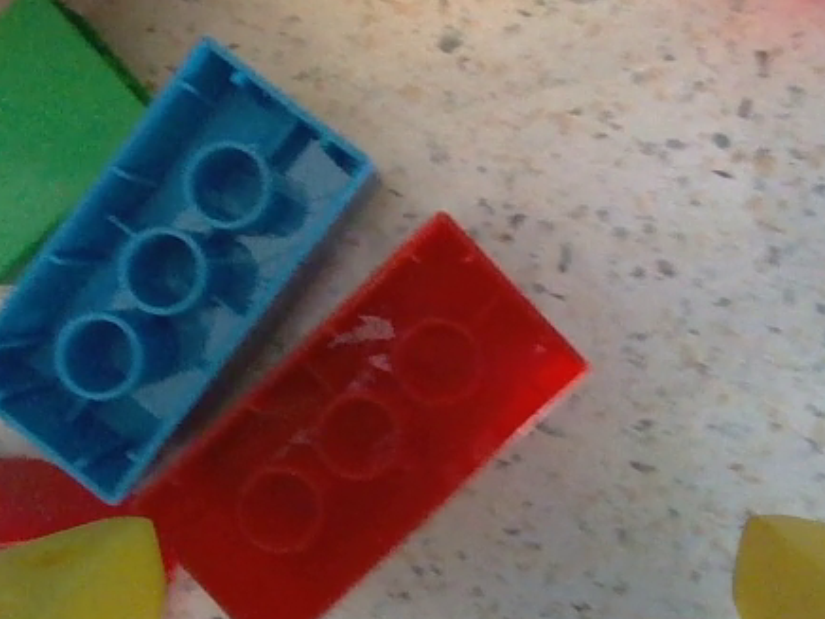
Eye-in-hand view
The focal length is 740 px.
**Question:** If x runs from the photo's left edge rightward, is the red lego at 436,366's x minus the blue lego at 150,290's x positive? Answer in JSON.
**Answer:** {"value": "yes"}

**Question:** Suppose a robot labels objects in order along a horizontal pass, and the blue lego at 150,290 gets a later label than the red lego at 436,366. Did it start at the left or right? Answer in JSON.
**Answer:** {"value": "right"}

